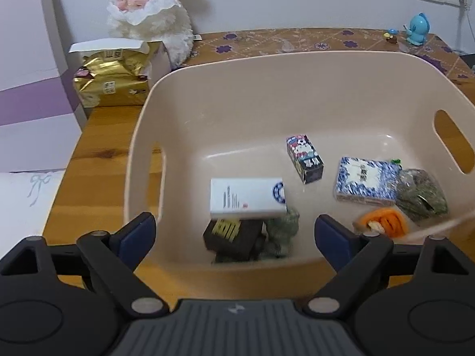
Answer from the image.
Horizontal position check: is the white box at (x=236, y=198) right or left of the dark box at (x=308, y=164) in the image?
Answer:
left
Relative to the dark box at (x=308, y=164), is the basket at (x=223, y=118) on the left or the right in the image?
Answer:
left
Hey, can you tell me if the white box at (x=236, y=198) is wider than 2 cm?
Answer:
Yes
Which way does the basket at (x=223, y=118) have to go in the picture to reach the white box at (x=236, y=198)? Up or down?
Answer:
down
